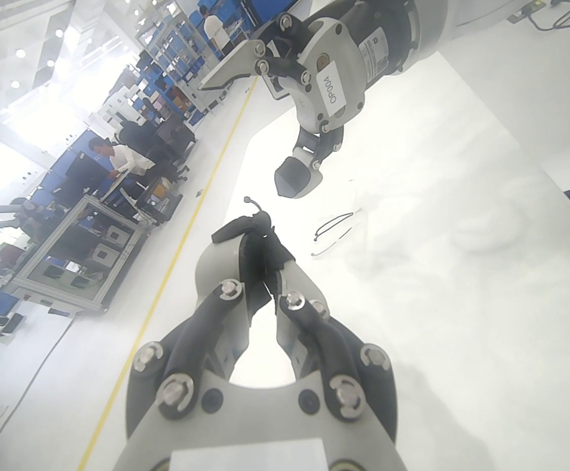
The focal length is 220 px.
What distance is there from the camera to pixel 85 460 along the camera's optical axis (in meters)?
1.374

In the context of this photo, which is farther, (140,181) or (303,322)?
(140,181)

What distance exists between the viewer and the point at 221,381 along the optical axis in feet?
0.204

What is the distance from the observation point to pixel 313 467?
1.93 inches

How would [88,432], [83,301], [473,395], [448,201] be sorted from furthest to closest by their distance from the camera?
[83,301]
[88,432]
[448,201]
[473,395]

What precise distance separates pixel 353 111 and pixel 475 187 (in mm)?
219

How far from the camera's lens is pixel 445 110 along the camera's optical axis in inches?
16.70

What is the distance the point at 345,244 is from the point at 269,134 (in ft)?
2.060

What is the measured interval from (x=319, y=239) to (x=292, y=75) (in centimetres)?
28.2

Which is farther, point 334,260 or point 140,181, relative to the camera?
point 140,181

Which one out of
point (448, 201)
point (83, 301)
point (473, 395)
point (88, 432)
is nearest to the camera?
point (473, 395)

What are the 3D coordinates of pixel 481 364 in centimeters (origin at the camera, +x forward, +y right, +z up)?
(22.4, 17.8, -11.8)

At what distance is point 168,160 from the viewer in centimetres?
365.3

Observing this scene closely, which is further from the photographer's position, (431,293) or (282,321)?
(431,293)

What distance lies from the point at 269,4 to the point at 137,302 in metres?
6.084

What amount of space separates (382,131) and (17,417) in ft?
14.802

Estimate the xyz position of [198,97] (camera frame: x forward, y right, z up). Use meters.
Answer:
(5.052, -2.008, 3.145)

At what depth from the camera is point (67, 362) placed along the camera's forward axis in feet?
7.767

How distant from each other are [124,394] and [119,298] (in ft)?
4.550

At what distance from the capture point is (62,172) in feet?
8.699

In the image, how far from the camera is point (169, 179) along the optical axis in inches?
139.09

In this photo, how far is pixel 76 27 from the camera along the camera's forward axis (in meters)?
4.803

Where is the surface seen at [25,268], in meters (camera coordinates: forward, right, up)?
(2.105, -2.744, -0.348)
